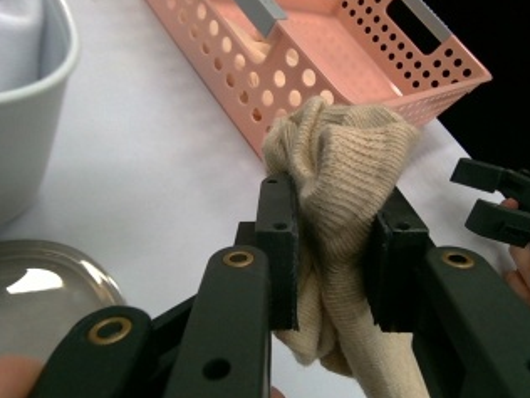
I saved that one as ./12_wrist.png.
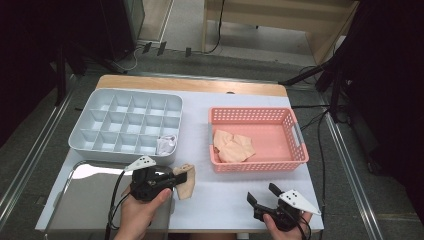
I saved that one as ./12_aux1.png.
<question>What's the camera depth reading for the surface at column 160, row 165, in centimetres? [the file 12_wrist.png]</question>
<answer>20.4 centimeters, roughly.</answer>
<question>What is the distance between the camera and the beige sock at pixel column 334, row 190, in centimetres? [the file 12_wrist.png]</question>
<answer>Depth: 8.6 centimeters.</answer>
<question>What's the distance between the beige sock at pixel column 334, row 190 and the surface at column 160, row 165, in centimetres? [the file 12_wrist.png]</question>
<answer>Roughly 14.0 centimeters.</answer>
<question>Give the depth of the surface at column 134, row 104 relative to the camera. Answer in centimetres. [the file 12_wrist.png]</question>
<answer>It's about 21.9 centimeters away.</answer>
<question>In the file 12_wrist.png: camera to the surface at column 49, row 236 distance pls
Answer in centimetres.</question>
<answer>Roughly 15.6 centimeters from the viewpoint.</answer>
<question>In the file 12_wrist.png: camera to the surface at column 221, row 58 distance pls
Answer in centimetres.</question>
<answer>About 23.9 centimeters from the camera.</answer>
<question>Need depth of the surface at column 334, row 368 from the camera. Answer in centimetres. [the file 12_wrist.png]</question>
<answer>The camera is 11.0 centimeters from the surface at column 334, row 368.</answer>
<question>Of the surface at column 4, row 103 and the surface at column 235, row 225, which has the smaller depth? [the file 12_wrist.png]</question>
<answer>Pretty sure it's the surface at column 4, row 103.</answer>
